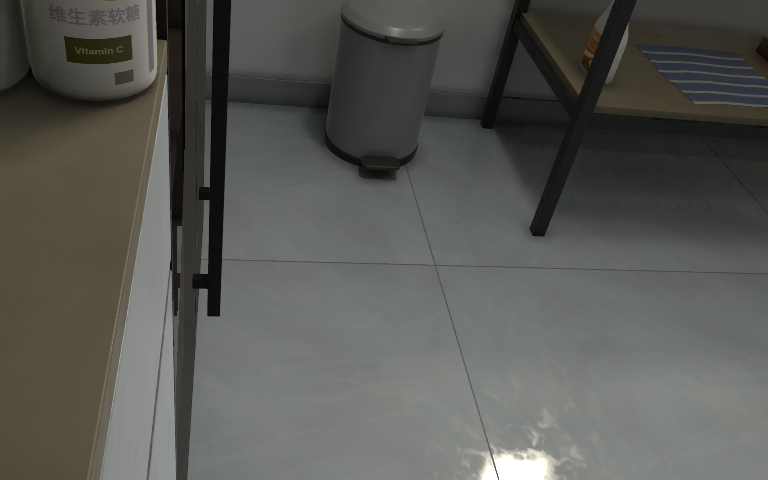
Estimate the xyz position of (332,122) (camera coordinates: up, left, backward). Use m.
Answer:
(0.296, 0.130, -1.841)

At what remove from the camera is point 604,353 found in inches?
58.11

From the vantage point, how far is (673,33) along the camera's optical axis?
1961 millimetres

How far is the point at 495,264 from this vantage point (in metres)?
1.638

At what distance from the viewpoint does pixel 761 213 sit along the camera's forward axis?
78.74 inches

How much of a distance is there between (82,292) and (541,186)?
1.737 meters

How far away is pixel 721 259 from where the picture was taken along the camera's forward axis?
179.9cm

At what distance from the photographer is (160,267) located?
0.446m

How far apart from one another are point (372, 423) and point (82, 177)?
39.11 inches

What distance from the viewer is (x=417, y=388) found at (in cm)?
132.5

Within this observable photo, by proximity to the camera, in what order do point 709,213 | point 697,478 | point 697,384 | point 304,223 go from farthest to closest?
point 709,213, point 304,223, point 697,384, point 697,478

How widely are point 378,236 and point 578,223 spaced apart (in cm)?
52.5

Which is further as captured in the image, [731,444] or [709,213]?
[709,213]

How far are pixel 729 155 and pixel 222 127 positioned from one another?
186.6 centimetres

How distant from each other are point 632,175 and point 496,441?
41.93 inches

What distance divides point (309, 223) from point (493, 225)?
0.443 meters

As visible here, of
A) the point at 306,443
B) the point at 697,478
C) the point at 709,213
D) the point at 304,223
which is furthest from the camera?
the point at 709,213

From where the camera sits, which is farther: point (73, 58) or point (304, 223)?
point (304, 223)

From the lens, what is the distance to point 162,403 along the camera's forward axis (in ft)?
1.646

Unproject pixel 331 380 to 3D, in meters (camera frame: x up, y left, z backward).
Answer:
(-0.251, 0.094, -1.307)

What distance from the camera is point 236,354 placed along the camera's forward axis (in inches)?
51.83

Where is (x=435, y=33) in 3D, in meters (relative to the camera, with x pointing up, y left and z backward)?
(0.472, -0.118, -1.673)
